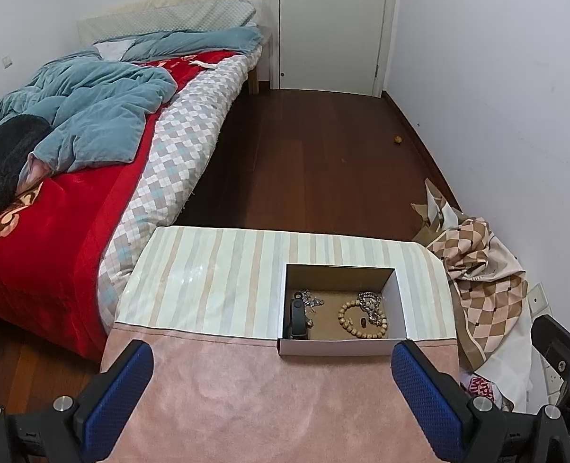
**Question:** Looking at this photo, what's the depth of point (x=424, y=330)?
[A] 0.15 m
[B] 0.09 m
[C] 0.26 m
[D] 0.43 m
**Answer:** D

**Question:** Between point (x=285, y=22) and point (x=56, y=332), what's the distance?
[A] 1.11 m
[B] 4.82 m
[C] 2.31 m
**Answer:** C

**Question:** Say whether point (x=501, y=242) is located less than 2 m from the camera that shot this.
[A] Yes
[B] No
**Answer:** A

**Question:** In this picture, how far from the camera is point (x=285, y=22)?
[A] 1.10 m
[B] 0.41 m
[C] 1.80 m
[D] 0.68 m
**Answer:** C

